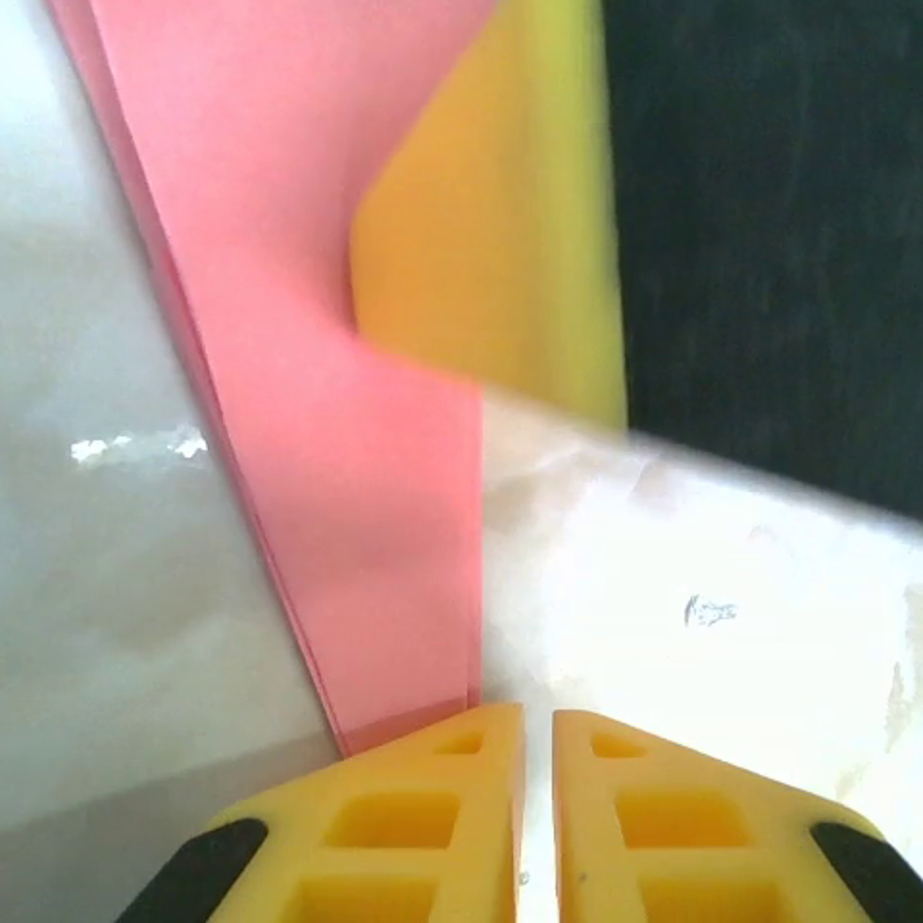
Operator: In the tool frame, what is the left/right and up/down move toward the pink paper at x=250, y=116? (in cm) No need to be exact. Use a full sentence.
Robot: To line the gripper up with the pink paper at x=250, y=116 in its own frame, it should move 3 cm left and 7 cm up.
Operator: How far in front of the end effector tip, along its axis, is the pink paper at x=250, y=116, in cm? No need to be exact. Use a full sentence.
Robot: The gripper's remaining advance to be level with the pink paper at x=250, y=116 is 1 cm.
